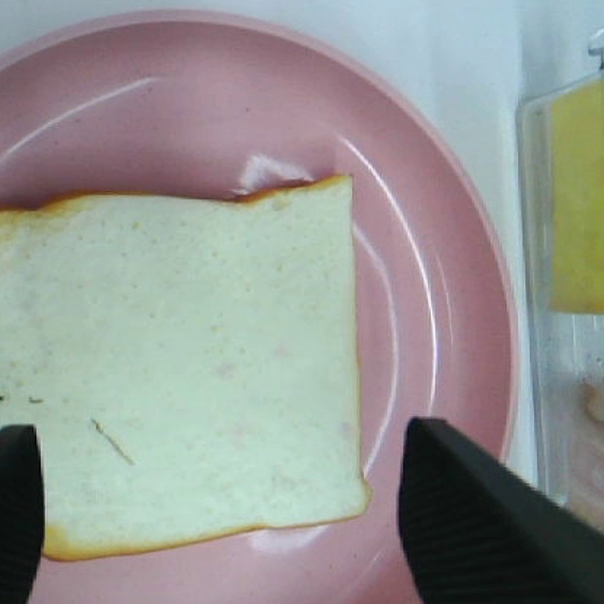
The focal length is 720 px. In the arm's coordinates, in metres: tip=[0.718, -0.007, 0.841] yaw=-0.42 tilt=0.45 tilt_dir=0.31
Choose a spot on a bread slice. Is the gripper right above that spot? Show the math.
Bread slice: pixel (169, 336)
Going straight down, the gripper lands at: (113, 379)
Gap right in the picture ~ 0.016 m
Gap up in the picture ~ 0.010 m
Picture right, in the arm's axes = (cos(yaw), sin(yaw)) = (cos(-0.42), sin(-0.42)) = (0.913, -0.408)
Picture up, in the arm's axes = (-sin(yaw), cos(yaw)) = (0.408, 0.913)
Move = gap right * picture right + gap up * picture up = 0.016 * (0.913, -0.408) + 0.010 * (0.408, 0.913) = (0.019, 0.003) m
Goal = tip + move = (0.718, -0.007) + (0.019, 0.003) = (0.737, -0.004) m
Length of the move = sqrt(0.019**2 + 0.003**2) = 0.019 m
Lined up (within 0.02 m)? 0.019 < 0.02, so yes
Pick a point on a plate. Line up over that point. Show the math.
Plate: pixel (175, 104)
Going straight down, the gripper lands at: (113, 379)
Gap right in the picture ~ 0.024 m
Gap up in the picture ~ 0.080 m
Picture right, in the arm's axes = (cos(yaw), sin(yaw)) = (cos(-0.42), sin(-0.42)) = (0.913, -0.408)
Picture up, in the arm's axes = (-sin(yaw), cos(yaw)) = (0.408, 0.913)
Move = gap right * picture right + gap up * picture up = 0.024 * (0.913, -0.408) + 0.080 * (0.408, 0.913) = (0.055, 0.063) m
Goal = tip + move = (0.718, -0.007) + (0.055, 0.063) = (0.773, 0.056) m
Length of the move = sqrt(0.055**2 + 0.063**2) = 0.084 m
Lined up already (within 0.02 m)? 0.084 >= 0.02, so no
